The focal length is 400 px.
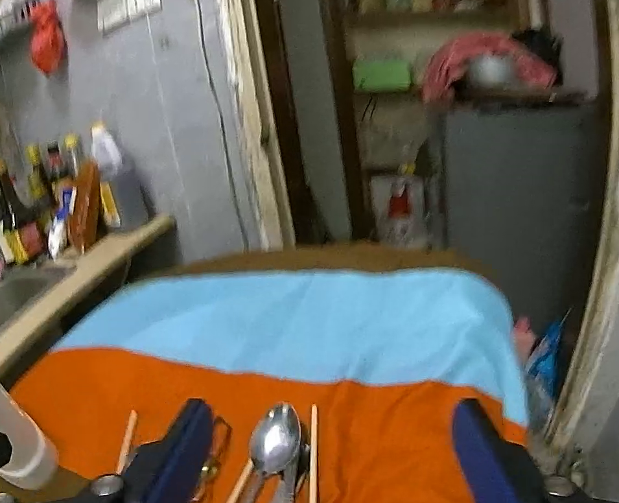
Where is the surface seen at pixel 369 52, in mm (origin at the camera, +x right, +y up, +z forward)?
(280, 996, 1794)

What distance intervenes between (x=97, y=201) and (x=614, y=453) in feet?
4.409

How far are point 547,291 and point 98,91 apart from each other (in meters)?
1.339

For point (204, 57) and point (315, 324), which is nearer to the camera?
point (315, 324)

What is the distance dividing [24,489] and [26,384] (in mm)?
165

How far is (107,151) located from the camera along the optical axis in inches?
29.56

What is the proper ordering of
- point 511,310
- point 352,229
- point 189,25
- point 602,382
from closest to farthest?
point 189,25
point 602,382
point 511,310
point 352,229

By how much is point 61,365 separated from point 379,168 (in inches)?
70.85

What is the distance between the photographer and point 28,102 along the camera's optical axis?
0.837 meters

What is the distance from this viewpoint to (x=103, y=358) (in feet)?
1.273

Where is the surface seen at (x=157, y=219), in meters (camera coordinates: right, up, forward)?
(-0.344, 0.079, 0.859)

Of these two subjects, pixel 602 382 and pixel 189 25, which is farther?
pixel 602 382

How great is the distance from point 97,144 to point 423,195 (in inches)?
52.45

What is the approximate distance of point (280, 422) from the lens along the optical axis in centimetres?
27.0

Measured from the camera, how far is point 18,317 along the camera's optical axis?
0.553 m

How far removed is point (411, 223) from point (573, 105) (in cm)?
90.7

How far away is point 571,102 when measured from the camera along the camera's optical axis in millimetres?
856

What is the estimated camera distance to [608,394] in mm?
728

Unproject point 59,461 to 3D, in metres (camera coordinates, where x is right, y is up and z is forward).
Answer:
(-0.233, -0.182, 0.274)

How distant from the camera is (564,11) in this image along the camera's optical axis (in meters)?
1.053

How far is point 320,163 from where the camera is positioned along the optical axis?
2.019 m

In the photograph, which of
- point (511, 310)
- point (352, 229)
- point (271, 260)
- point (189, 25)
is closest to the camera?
point (271, 260)

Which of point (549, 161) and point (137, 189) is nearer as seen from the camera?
point (137, 189)
